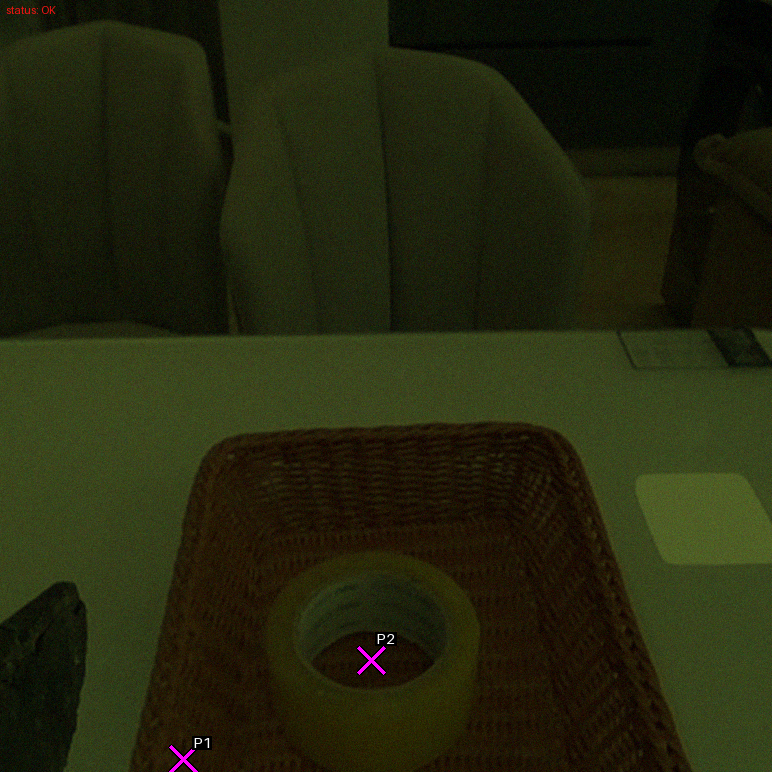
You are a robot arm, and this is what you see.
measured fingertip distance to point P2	41 centimetres
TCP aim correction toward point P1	10 centimetres left / 27 centimetres down
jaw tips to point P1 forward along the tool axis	19 centimetres
